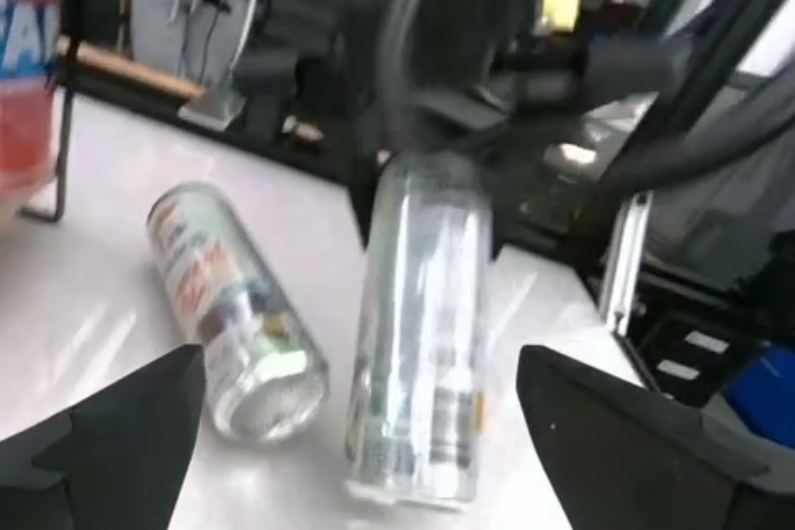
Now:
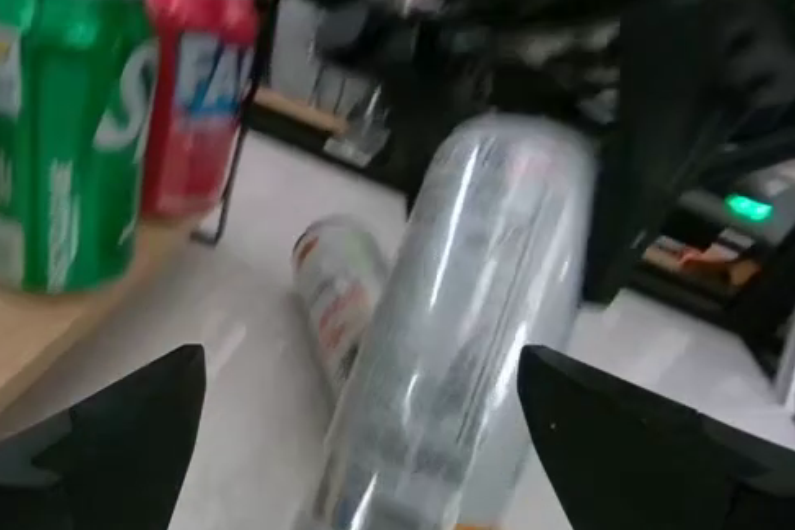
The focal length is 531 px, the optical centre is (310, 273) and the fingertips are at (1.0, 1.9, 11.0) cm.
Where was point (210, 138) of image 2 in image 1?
[21, 103]
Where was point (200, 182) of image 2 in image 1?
[18, 154]
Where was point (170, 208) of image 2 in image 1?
out of view
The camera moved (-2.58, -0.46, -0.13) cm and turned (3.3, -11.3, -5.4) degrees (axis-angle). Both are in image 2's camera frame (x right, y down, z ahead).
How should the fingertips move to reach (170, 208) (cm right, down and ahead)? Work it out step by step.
Match in image 1: out of view, so can't triangulate
Depth ~ 28.1 cm
Right of the camera = (x - centre x) * depth / focal length = (170 - 310) * 28.1 / 531 = -7.4 cm
Down from the camera = (y - centre y) * depth / focal length = (208 - 273) * 28.1 / 531 = -3.4 cm
From the fingertips = (right, down, depth) - fingertips = (-7.4, -3.4, 28.1) - (1.0, 1.9, 11.0) = (-8.4, -5.3, 17.1) cm
Between the fingers? no
